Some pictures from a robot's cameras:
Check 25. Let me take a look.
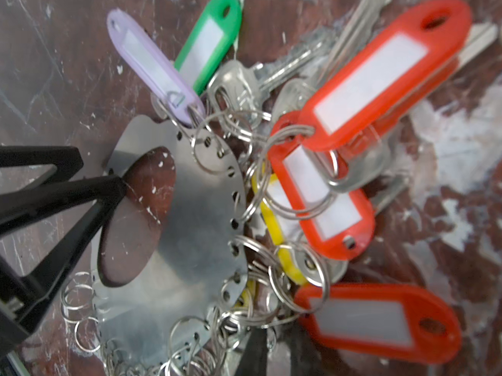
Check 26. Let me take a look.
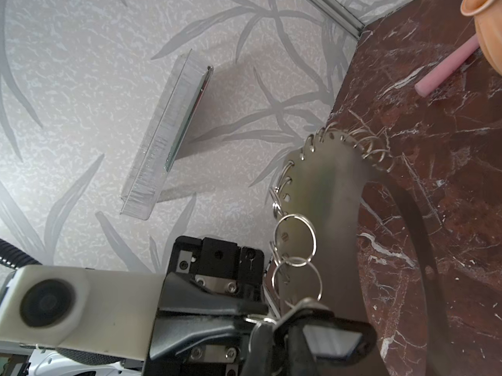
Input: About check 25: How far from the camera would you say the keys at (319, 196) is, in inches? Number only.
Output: 3.0
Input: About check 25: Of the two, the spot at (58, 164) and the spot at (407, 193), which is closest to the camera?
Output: spot at (407, 193)
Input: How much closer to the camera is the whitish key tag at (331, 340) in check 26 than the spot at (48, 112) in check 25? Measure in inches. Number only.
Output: 5.8
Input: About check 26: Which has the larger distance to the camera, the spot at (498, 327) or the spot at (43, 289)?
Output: spot at (498, 327)
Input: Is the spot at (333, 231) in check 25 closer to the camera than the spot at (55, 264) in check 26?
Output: yes
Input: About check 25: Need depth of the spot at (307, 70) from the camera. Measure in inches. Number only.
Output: 3.5
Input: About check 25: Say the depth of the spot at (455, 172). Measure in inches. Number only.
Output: 2.5
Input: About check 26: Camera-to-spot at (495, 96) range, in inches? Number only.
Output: 12.2
